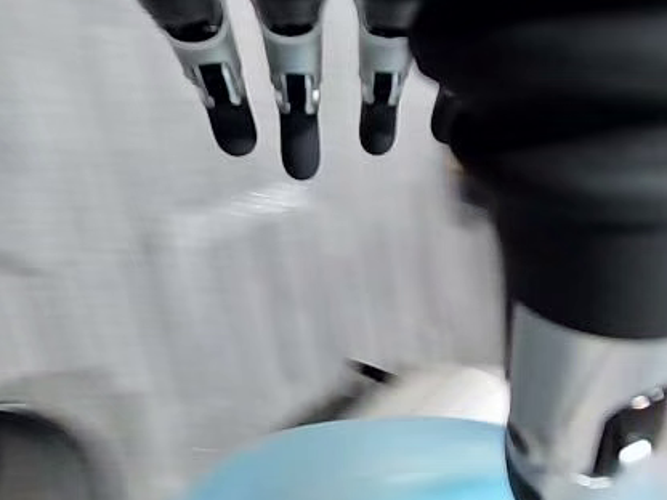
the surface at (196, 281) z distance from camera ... 78.5 cm.
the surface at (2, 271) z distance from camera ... 57.0 cm.
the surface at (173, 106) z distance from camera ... 75.9 cm.
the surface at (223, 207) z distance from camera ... 83.3 cm.
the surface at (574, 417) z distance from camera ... 6.0 cm.
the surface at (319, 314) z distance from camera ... 102.3 cm.
